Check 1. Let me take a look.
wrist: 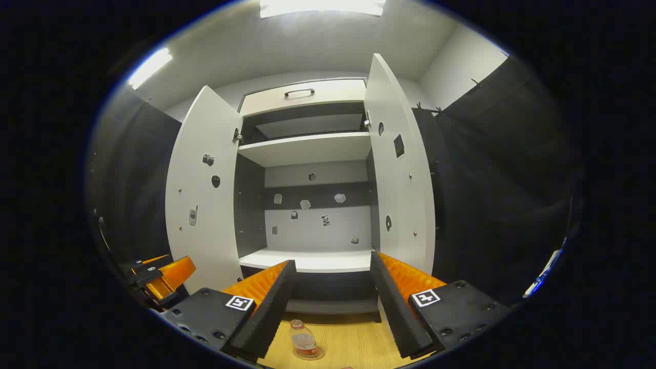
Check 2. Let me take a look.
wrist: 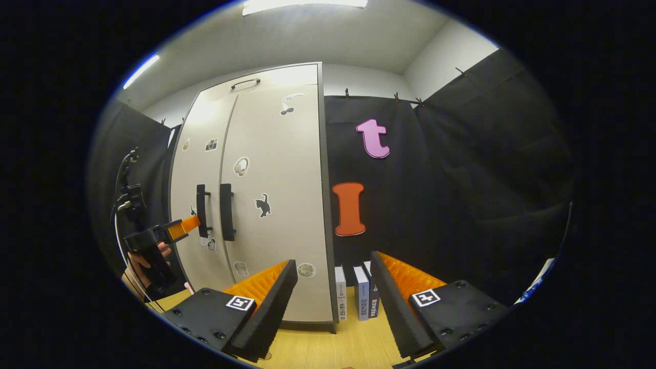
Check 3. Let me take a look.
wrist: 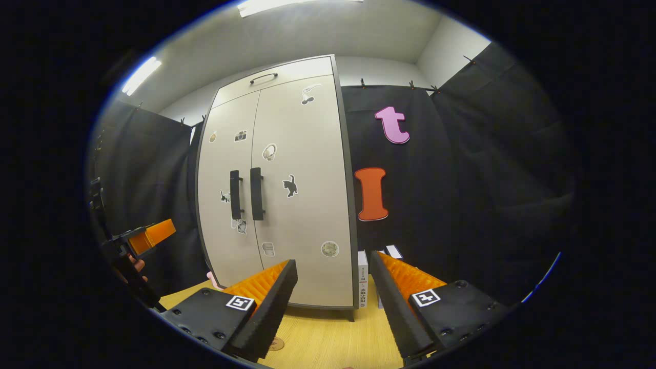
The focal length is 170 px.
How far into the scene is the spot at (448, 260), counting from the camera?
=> 736 mm
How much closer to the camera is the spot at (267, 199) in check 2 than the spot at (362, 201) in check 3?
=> 480 mm
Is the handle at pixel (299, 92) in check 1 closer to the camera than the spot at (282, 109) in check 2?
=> no
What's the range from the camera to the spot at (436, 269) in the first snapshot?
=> 764 mm
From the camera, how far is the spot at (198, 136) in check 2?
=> 370 mm
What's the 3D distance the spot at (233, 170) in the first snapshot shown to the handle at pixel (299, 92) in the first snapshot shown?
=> 399 mm
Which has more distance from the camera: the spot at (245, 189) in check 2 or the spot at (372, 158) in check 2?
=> the spot at (372, 158) in check 2
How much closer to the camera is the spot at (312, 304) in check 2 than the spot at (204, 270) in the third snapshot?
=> 309 mm
